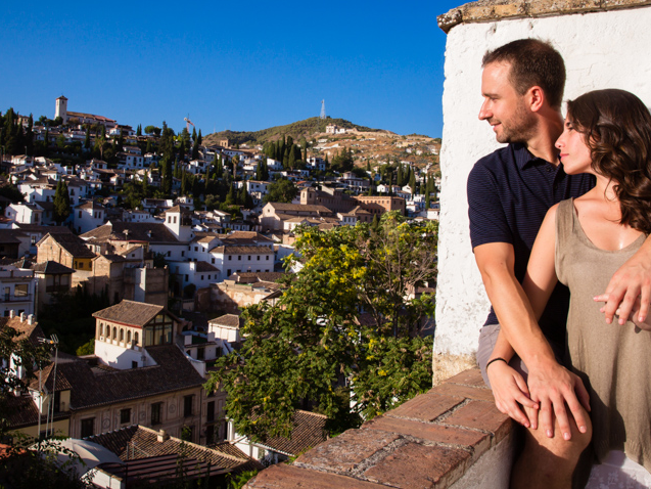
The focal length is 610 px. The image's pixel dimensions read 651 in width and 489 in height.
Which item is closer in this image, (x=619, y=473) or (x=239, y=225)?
(x=619, y=473)

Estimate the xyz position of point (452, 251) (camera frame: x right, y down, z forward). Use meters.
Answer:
(0.58, 0.03, 2.87)

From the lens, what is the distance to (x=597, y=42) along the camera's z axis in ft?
8.63

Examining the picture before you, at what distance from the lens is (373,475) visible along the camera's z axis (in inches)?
59.9

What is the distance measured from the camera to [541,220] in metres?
2.14

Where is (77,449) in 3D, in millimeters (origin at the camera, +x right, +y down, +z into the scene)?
(-6565, 5401, 16052)

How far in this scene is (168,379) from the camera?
929 inches

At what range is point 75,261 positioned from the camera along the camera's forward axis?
40281 mm

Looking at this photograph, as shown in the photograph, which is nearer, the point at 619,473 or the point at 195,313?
the point at 619,473

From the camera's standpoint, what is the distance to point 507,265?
194 centimetres

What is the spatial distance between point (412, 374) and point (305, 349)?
1651mm

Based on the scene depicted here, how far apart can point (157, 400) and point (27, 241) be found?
2910cm

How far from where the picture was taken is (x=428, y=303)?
820 cm

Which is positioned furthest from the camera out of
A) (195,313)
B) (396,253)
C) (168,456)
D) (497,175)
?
(195,313)

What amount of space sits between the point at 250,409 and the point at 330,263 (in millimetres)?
2065

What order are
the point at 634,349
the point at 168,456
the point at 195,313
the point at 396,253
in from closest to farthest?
1. the point at 634,349
2. the point at 396,253
3. the point at 168,456
4. the point at 195,313

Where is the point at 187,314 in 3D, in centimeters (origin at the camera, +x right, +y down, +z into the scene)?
(-944, 476, 4146)

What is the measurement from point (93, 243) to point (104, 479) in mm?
31235

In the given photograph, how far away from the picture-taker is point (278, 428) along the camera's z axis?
7110mm

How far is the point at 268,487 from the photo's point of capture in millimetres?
1434

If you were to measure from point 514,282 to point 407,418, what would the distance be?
530 mm

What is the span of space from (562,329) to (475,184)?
554 mm

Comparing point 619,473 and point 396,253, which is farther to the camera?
point 396,253
